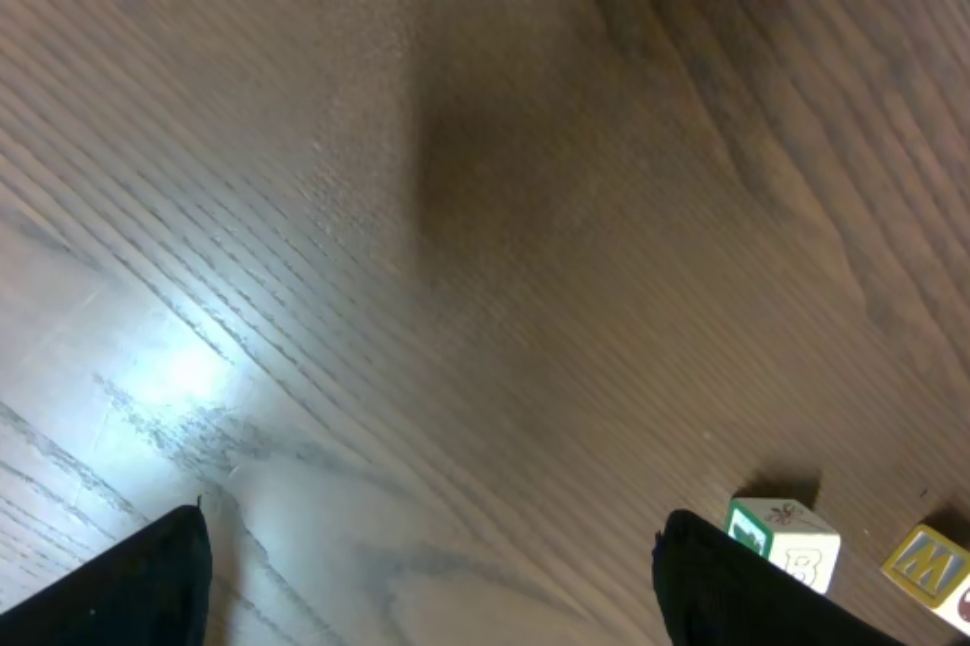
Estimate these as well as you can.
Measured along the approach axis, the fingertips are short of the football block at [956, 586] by 0.110 meters.
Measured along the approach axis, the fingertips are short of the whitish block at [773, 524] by 0.113 meters.
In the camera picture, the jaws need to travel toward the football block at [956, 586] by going down.
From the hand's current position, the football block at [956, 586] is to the right.
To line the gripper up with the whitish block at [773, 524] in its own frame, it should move 0.141 meters to the right and 0.107 meters down.
